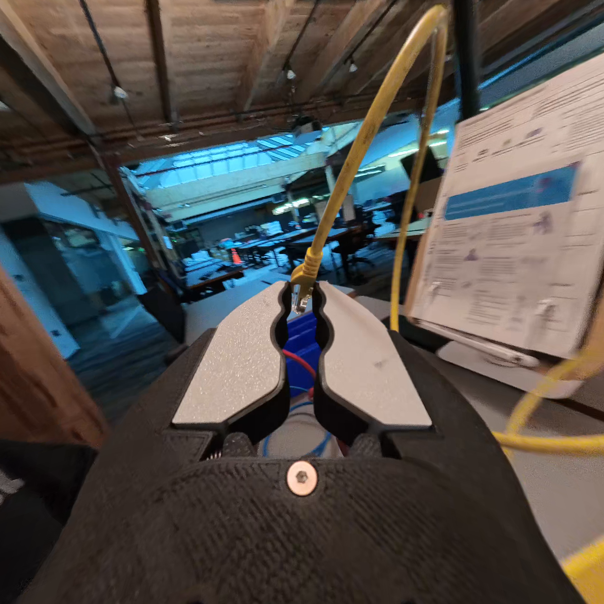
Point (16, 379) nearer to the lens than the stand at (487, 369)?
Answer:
No.
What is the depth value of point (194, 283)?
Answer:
Roughly 313.7 centimetres from the viewpoint.
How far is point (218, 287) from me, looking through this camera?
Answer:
Its depth is about 325.3 centimetres.
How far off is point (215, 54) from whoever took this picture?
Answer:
Looks like 341.8 centimetres.
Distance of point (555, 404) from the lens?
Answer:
Roughly 40.7 centimetres.
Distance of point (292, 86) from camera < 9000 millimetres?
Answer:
Yes.
